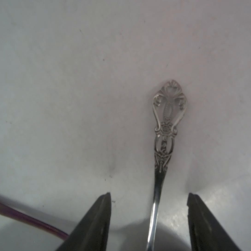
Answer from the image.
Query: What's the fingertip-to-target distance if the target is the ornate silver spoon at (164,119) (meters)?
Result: Something like 0.049 m.
